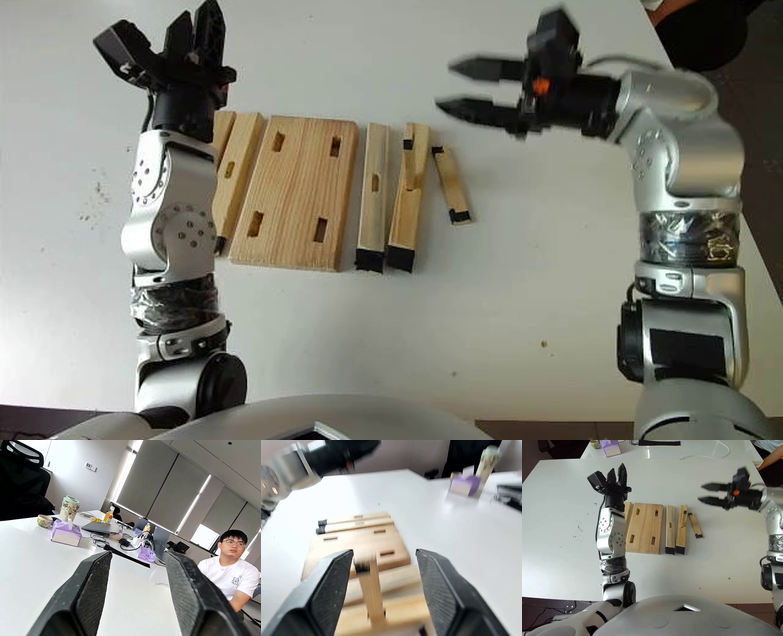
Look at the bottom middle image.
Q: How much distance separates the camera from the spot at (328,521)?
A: I'd estimate 41.4 centimetres.
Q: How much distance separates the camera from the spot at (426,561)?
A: I'd estimate 8.3 centimetres.
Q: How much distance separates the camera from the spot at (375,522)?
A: I'd estimate 39.7 centimetres.
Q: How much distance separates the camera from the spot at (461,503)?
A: I'd estimate 54.4 centimetres.
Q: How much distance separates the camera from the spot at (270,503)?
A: I'd estimate 23.5 centimetres.
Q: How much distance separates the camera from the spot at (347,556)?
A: I'd estimate 9.2 centimetres.
